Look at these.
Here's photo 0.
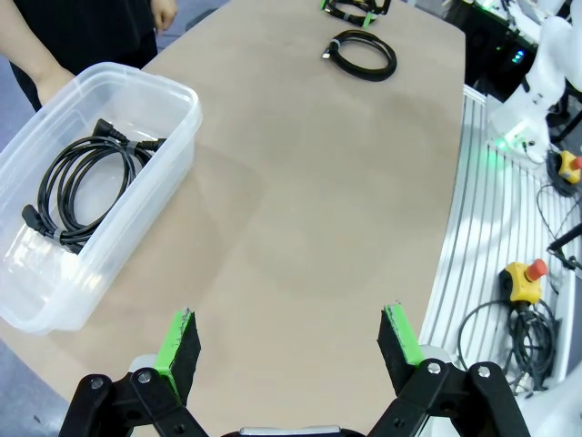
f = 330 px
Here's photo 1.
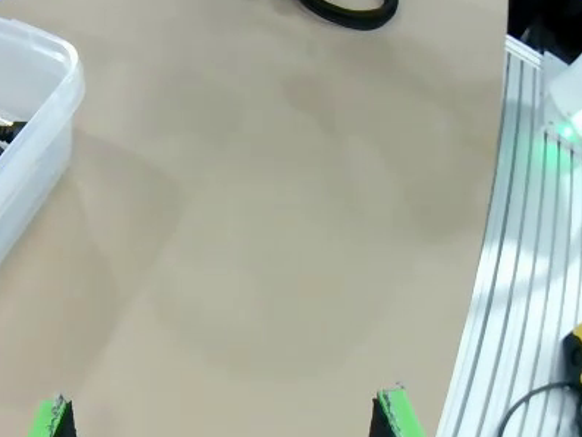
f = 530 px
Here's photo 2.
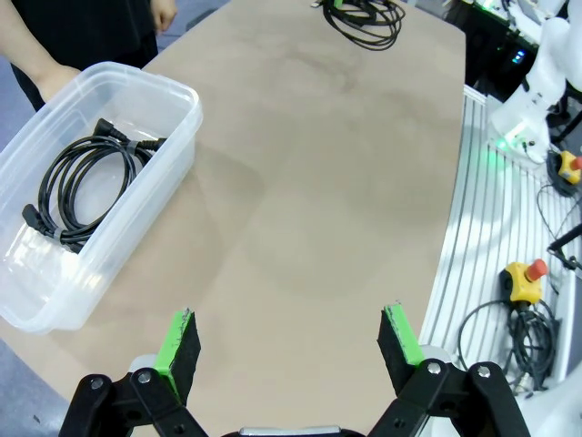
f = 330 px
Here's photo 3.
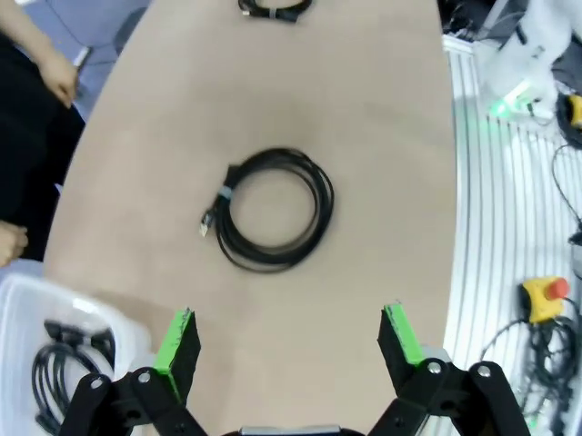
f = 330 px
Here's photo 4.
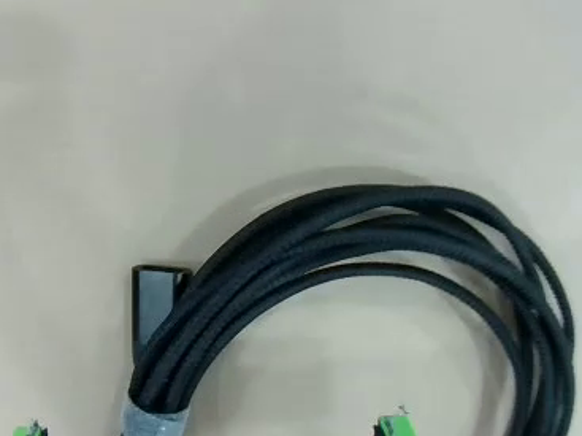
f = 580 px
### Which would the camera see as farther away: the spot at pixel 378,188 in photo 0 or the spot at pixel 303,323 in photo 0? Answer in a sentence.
The spot at pixel 378,188 in photo 0 lies farther out.

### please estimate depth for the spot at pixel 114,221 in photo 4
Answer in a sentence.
The camera is 16.1 cm from the spot at pixel 114,221 in photo 4.

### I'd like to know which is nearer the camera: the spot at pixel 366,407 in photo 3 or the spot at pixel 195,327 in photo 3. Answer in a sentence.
It looks like the spot at pixel 195,327 in photo 3 is nearer.

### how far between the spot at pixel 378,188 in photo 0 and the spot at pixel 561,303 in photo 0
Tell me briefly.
Estimated: 55.8 cm.

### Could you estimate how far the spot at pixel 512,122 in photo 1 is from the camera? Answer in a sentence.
I'd say 84.1 cm.

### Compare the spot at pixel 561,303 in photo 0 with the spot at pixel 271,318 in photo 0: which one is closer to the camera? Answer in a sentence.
The spot at pixel 271,318 in photo 0 is closer to the camera.

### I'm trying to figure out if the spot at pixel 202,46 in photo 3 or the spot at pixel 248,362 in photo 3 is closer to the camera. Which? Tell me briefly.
Going with the spot at pixel 248,362 in photo 3.

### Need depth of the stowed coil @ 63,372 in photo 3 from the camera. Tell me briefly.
Somewhere near 36.1 cm.

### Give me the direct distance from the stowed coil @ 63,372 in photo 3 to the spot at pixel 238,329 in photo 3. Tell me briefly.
Best guess: 27.8 cm.

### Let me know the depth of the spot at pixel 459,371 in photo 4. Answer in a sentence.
That's 18.2 cm.

